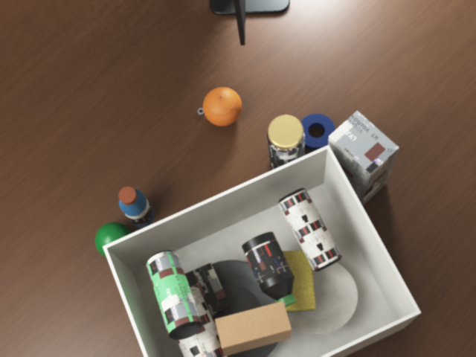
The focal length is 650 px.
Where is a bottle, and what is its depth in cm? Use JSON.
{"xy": [270, 268], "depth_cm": 103.9}
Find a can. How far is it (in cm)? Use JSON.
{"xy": [309, 229], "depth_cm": 106.1}
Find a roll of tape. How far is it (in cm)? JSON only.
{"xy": [317, 123], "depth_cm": 124.9}
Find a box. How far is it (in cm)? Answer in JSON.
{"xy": [363, 155], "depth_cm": 105.6}
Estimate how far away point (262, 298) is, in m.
1.15
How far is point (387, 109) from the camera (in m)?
1.26
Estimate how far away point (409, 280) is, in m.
1.15
